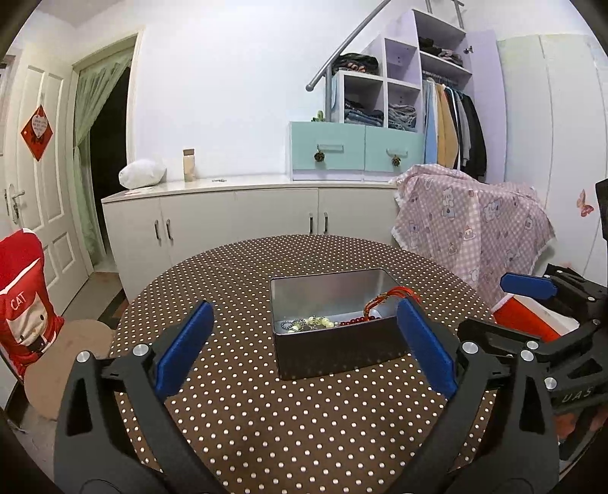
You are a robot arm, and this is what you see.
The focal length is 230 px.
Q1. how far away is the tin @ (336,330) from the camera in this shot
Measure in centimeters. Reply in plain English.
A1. About 18.1 cm from the camera.

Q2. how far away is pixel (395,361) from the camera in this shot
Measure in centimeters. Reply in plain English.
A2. About 21.2 cm from the camera.

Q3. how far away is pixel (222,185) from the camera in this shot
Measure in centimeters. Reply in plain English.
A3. About 101.1 cm from the camera.

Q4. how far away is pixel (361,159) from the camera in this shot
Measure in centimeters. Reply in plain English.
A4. About 111.8 cm from the camera.

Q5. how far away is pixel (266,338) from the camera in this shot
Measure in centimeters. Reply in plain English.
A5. About 25.2 cm from the camera.

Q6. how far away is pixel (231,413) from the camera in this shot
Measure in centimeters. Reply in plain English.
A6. About 15.2 cm from the camera.

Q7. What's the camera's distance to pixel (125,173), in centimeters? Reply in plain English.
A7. That's 105.8 cm.

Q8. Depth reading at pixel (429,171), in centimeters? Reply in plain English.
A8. Looks like 104.1 cm.

